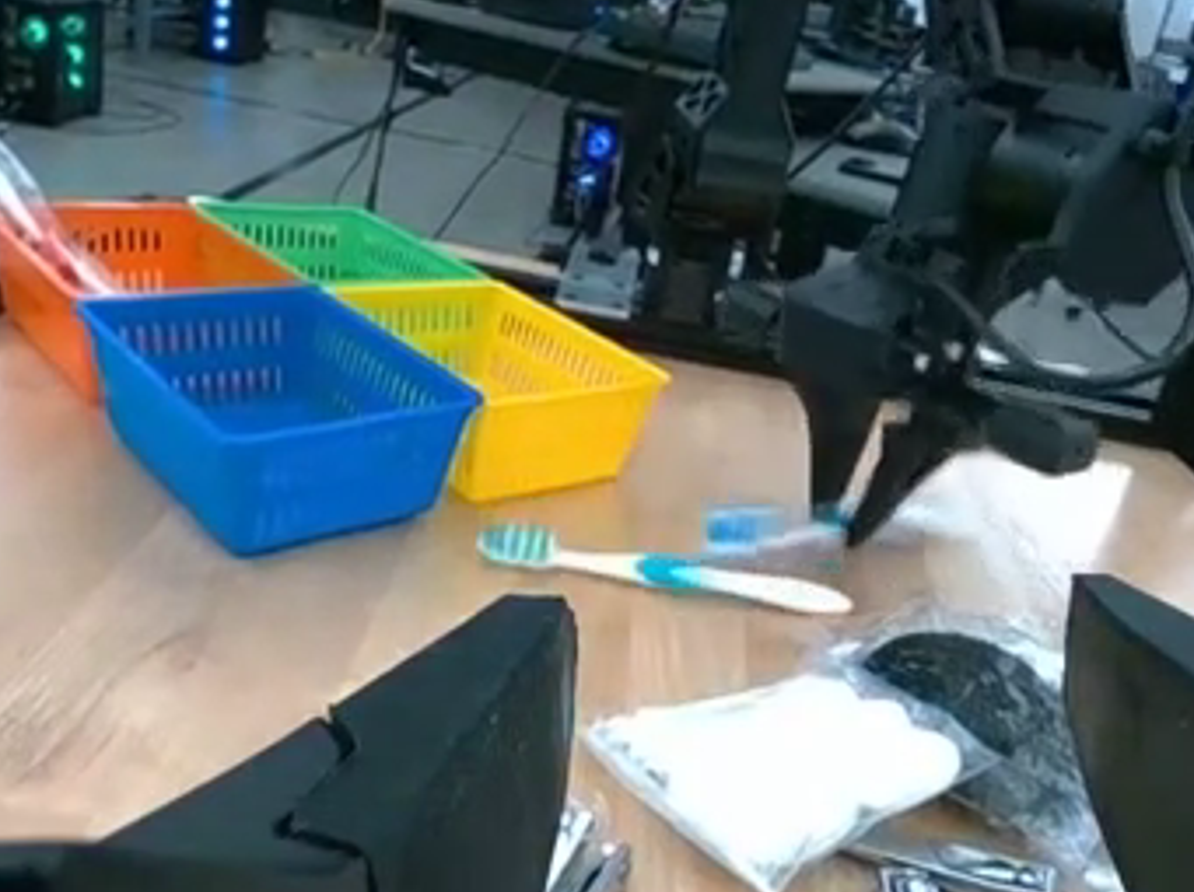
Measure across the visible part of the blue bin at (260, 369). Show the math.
True span ≈ 15.9 cm
Edge pixels: (115, 431), (478, 404)
Span in pixels = √((478 − 115)² + (431 − 404)²) = 364 px
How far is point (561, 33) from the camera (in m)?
1.37
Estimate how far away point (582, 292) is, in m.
0.79
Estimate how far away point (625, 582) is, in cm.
47.9
